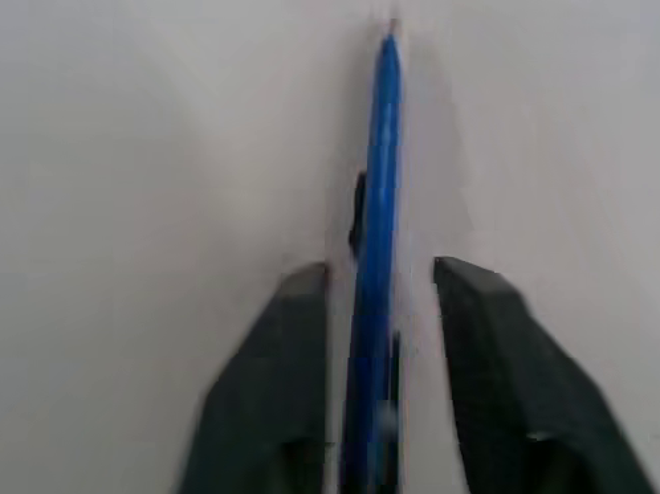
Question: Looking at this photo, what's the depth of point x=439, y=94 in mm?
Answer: 133 mm

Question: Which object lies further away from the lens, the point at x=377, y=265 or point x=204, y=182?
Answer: Point x=204, y=182

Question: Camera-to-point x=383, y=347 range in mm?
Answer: 89 mm

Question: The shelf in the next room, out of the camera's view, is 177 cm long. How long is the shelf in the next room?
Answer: The shelf in the next room is 177 cm long.

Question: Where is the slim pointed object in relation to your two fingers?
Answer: Between the two fingers

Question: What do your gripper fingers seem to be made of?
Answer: Dark plastic or rubber

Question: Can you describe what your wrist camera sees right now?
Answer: A long, slim blue object with a pointed tip lies between two dark gripper fingers that reach in from the bottom of the view. Behind it is a plain, pale greyish surface, and the picture is rather blurry.

